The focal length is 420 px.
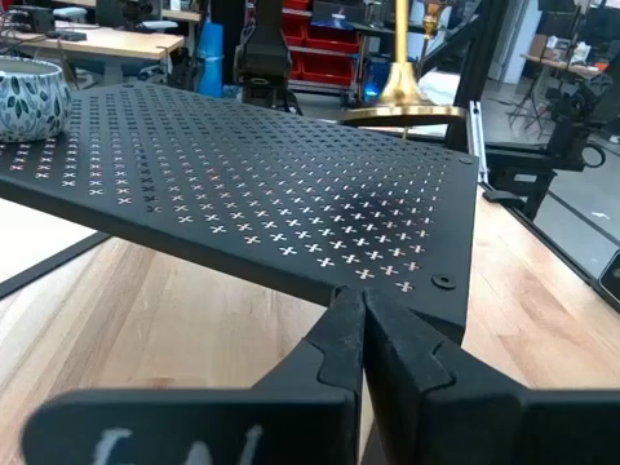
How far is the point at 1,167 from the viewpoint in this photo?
20.1 centimetres

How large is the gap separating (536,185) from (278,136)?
27.42 inches

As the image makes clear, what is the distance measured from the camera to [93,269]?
1.165 feet

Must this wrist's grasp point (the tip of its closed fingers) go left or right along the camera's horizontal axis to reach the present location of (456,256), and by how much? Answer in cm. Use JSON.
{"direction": "right", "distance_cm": 4.5}

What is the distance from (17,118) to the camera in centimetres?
22.2

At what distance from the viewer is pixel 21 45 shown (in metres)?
1.815

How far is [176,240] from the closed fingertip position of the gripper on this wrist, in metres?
0.088

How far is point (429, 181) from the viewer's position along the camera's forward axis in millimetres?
239

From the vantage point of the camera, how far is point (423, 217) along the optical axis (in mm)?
197

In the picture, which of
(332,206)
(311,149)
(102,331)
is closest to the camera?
(332,206)

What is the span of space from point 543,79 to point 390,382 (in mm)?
4466

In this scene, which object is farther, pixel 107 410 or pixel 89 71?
pixel 89 71

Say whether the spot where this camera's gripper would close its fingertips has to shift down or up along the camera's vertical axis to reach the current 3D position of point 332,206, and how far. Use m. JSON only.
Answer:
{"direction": "up", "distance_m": 0.032}

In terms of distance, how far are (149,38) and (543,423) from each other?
2.882 meters

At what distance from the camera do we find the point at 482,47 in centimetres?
68.5

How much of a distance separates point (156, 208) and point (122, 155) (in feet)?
0.204

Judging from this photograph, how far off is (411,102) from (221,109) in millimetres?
156

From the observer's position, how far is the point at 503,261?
1.504 ft

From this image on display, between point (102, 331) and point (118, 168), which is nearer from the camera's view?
point (118, 168)

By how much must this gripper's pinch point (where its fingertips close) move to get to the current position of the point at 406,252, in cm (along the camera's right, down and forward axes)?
(2.4, -1.2, 5.7)

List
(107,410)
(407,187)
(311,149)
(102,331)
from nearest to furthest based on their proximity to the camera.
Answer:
(107,410) → (407,187) → (311,149) → (102,331)

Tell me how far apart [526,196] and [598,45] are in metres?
3.524

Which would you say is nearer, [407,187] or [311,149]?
[407,187]

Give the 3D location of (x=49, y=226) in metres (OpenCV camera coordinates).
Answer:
(-0.244, -0.006, 0.400)

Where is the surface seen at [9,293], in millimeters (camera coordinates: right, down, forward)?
(-222, 45, 315)

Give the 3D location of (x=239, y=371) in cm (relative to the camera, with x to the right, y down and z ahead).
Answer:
(-4.7, 9.3, 28.2)

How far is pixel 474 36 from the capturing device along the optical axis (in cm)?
68.6
